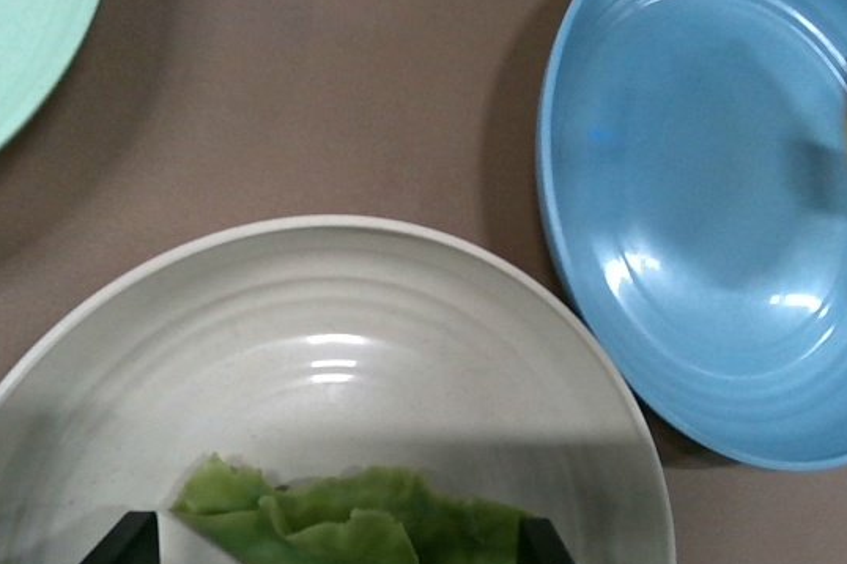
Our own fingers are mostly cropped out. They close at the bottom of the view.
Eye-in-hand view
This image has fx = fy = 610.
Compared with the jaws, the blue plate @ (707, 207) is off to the right.
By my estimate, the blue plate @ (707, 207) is 223 millimetres from the camera.
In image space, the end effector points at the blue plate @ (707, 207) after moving up.
